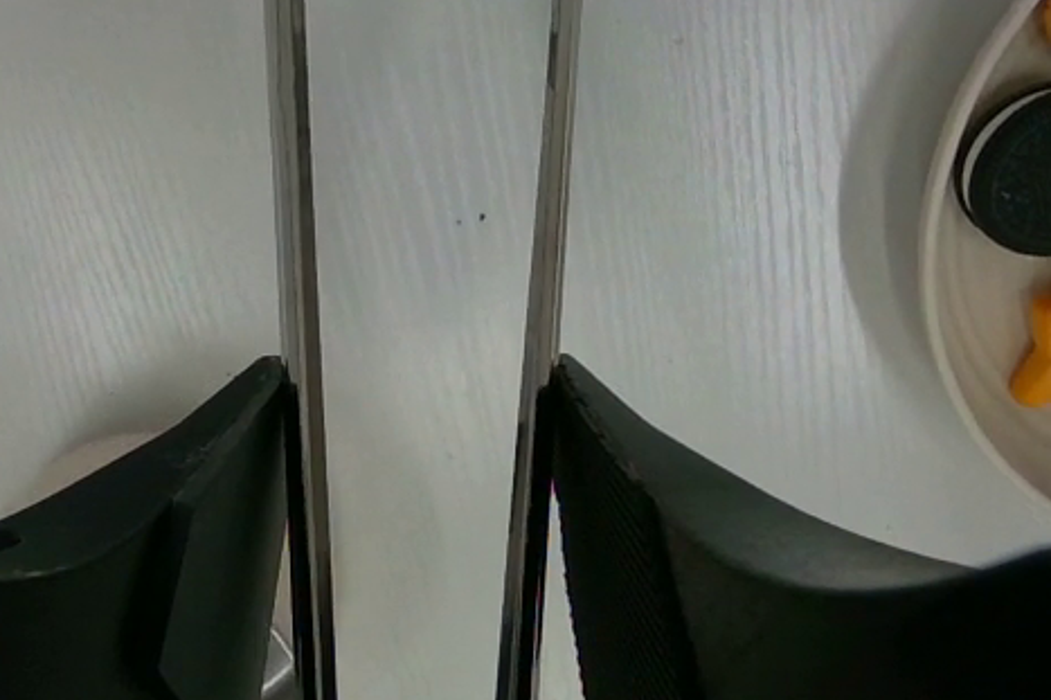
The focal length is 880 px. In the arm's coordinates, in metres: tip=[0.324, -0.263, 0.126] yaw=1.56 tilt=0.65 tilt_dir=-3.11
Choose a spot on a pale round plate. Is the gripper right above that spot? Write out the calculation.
Pale round plate: pixel (975, 284)
Going straight down, the gripper lands at: (431, 247)
Error right in the picture ~ 0.152 m
Error up in the picture ~ -0.008 m
Picture right, in the arm's axes = (cos(yaw), sin(yaw)) = (cos(1.56), sin(1.56)) = (0.011, 1.000)
Picture up, in the arm's axes = (-sin(yaw), cos(yaw)) = (-1.000, 0.011)
Move = error right * picture right + error up * picture up = 0.152 * (0.011, 1.000) + (-0.008) * (-1.000, 0.011) = (0.010, 0.152) m
Goal = tip + move = (0.324, -0.263) + (0.010, 0.152) = (0.334, -0.111) m
Distance to move = sqrt(0.010**2 + 0.152**2) = 0.152 m
Lined up (within 0.02 m)? 0.152 >= 0.02, so no
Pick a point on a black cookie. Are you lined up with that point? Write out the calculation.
Black cookie: pixel (1036, 172)
Going straight down, the gripper lands at: (431, 247)
Error right in the picture ~ 0.154 m
Error up in the picture ~ 0.025 m
Picture right, in the arm's axes = (cos(yaw), sin(yaw)) = (cos(1.56), sin(1.56)) = (0.011, 1.000)
Picture up, in the arm's axes = (-sin(yaw), cos(yaw)) = (-1.000, 0.011)
Move = error right * picture right + error up * picture up = 0.154 * (0.011, 1.000) + 0.025 * (-1.000, 0.011) = (-0.023, 0.154) m
Goal = tip + move = (0.324, -0.263) + (-0.023, 0.154) = (0.301, -0.109) m
Distance to move = sqrt((-0.023)**2 + 0.154**2) = 0.156 m
Lined up (within 0.02 m)? 0.156 >= 0.02, so no
